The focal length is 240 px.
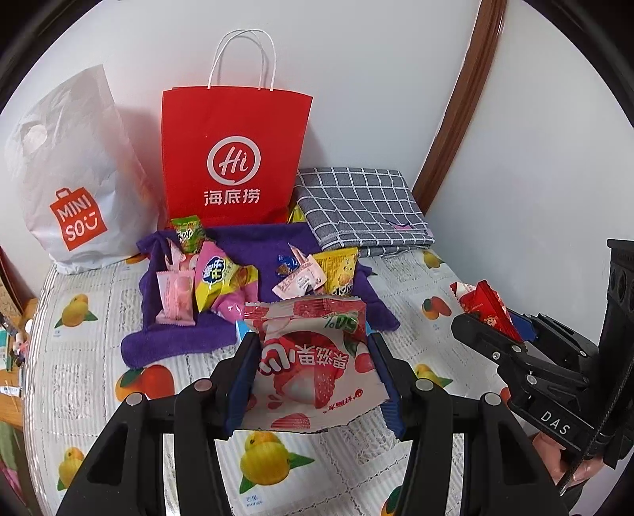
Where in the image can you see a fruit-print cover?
(79, 357)

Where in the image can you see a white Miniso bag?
(71, 179)

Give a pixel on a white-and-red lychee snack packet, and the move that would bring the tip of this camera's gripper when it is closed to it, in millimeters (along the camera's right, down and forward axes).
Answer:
[313,357], offset (1, 0, -30)

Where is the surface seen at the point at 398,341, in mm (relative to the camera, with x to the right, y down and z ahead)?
(132, 102, 354)

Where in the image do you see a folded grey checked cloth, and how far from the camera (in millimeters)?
[361,206], 522 millimeters

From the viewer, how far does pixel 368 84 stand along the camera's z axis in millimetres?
404

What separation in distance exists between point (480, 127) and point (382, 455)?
0.771 metres

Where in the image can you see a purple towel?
[254, 254]

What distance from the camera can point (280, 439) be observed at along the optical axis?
8.68 inches

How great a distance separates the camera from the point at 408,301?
42.5cm

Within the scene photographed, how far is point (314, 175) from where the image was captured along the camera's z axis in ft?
1.692

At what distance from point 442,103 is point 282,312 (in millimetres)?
729

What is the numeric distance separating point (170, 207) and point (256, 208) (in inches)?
5.99

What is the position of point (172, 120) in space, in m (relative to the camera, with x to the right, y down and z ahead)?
(-0.192, -0.213, 0.243)

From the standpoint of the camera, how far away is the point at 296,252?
0.383 m

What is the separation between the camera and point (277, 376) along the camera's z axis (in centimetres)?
9.4

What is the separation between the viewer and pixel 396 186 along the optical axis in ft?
1.965

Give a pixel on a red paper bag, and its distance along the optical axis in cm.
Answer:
(234,159), 33.0 cm

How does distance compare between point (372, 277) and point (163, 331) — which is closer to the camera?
point (163, 331)

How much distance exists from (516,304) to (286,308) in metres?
0.674

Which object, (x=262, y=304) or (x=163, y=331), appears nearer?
(x=262, y=304)

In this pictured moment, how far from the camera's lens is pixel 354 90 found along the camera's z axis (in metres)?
0.408
